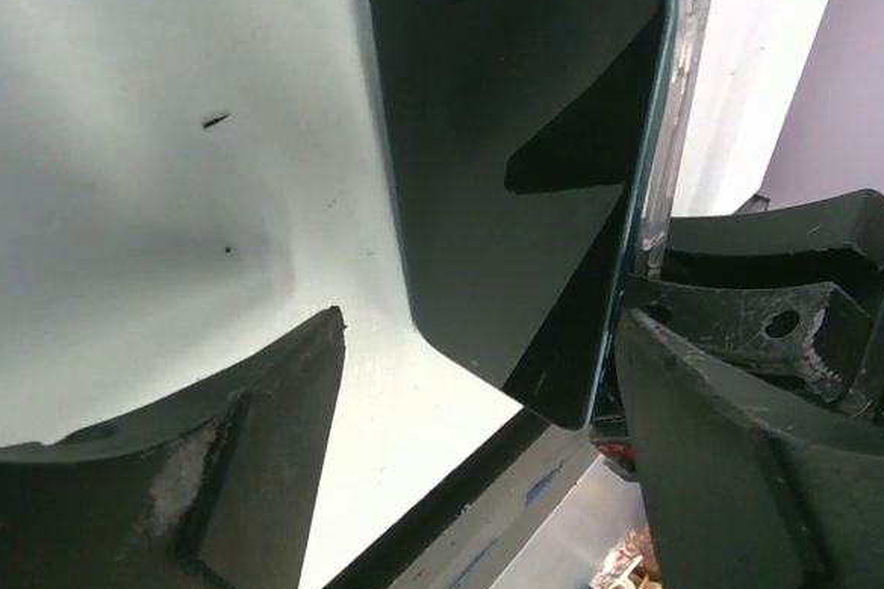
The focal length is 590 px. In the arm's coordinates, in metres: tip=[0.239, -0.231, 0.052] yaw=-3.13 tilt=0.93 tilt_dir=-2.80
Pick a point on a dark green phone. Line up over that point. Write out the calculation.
Dark green phone: at (510, 156)
Going straight down, the gripper lands at: (353, 256)
Offset right in the image ≈ 0.015 m
Offset up in the image ≈ 0.040 m
Image right, in the arm's axes = (cos(yaw), sin(yaw)) = (cos(-3.13), sin(-3.13)) = (-1.000, -0.012)
Image up, in the arm's axes = (-sin(yaw), cos(yaw)) = (0.012, -1.000)
Move = offset right * image right + offset up * image up = 0.015 * (-1.000, -0.012) + 0.040 * (0.012, -1.000) = (-0.015, -0.040) m
Target = tip + move = (0.239, -0.231) + (-0.015, -0.040) = (0.224, -0.271) m
Length of the move = sqrt((-0.015)^2 + (-0.040)^2) = 0.043 m
Lined up before the move (within 0.02 m)? 0.043 >= 0.02, so no
